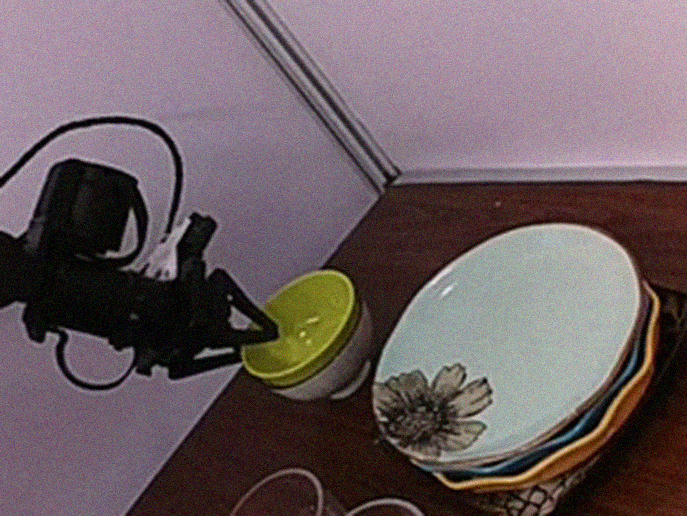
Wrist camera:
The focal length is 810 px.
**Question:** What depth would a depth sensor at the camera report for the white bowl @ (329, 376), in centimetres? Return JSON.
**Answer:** {"value_cm": 64.3}

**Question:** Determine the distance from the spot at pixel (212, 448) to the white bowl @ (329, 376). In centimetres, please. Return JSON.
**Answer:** {"value_cm": 18.5}

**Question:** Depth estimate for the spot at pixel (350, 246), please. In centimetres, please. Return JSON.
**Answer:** {"value_cm": 89.1}

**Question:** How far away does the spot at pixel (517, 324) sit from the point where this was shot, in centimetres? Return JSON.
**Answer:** {"value_cm": 52.4}

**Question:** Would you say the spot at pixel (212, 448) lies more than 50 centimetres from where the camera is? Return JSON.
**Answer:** {"value": true}

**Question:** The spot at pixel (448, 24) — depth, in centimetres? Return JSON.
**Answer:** {"value_cm": 72.6}

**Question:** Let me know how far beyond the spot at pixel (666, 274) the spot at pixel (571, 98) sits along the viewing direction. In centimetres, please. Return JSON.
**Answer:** {"value_cm": 12.9}

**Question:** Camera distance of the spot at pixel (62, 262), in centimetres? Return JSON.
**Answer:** {"value_cm": 57.0}

